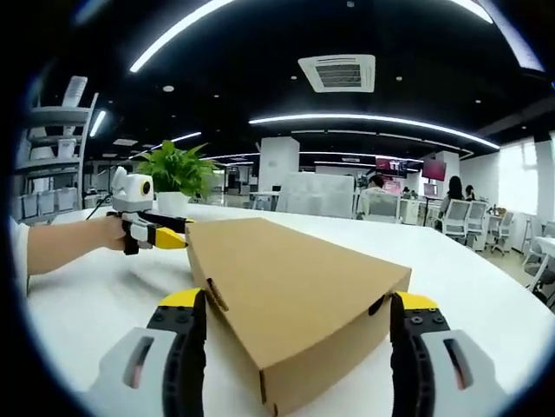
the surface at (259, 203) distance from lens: 13.2 ft
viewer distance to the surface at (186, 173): 2.0 ft
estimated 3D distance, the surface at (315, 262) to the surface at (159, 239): 0.7 ft
